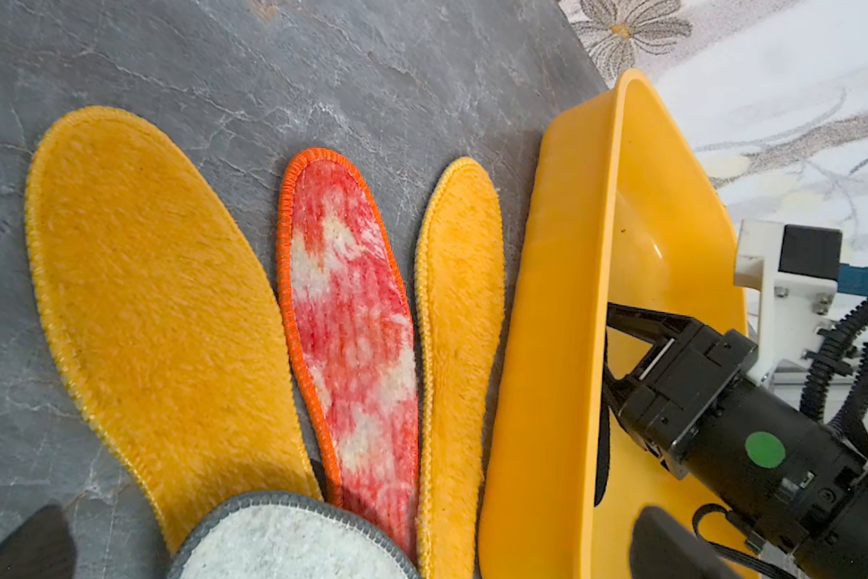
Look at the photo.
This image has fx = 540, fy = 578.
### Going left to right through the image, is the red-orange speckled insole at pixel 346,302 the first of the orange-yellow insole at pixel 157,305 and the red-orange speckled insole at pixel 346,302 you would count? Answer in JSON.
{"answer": "no"}

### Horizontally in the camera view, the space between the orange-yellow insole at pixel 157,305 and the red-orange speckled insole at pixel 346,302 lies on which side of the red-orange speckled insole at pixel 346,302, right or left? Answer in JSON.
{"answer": "left"}

